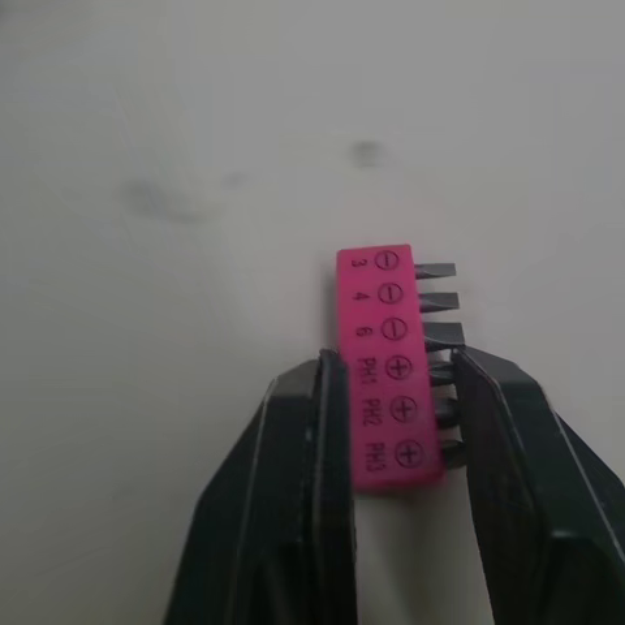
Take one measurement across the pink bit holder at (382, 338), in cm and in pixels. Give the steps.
Real size ≈ 4.8 cm
Opposite edges: (373, 246), (399, 488)
Size in the image = √((399 − 373)² + (488 − 246)²) = 243 px
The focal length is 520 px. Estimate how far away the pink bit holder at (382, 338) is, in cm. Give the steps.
Distance = focal length × real size ÷ size in the image = 520 × 4.8 ÷ 243 = 10.3 cm
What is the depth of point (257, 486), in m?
0.061
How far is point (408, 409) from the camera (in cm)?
9.3
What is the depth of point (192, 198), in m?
0.134
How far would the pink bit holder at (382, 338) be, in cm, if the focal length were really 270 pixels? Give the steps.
Distance = focal length × real size ÷ size in the image = 270 × 4.8 ÷ 243 = 5.3 cm
